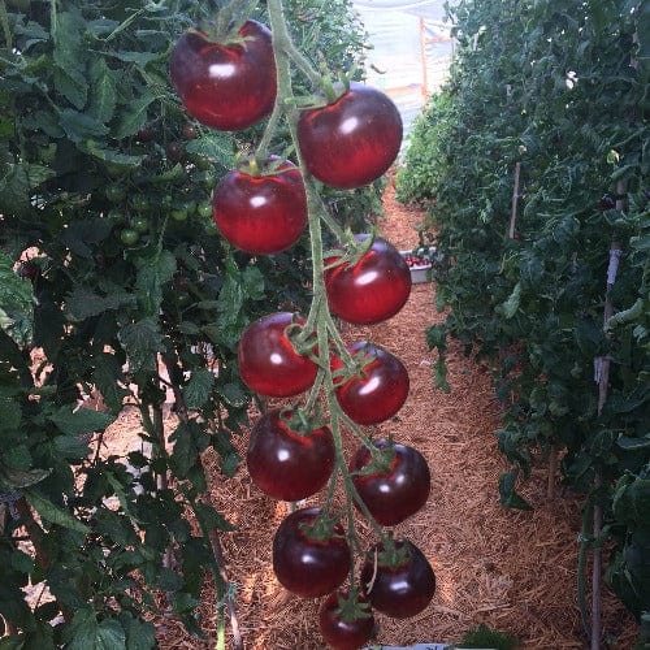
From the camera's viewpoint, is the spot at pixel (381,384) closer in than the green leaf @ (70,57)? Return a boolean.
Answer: true
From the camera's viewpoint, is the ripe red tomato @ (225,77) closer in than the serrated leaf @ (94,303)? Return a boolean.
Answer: true
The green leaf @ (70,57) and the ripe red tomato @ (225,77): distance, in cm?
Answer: 31.7 cm
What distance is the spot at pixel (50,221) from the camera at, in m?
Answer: 0.783 m
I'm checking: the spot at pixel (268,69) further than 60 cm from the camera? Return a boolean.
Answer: false
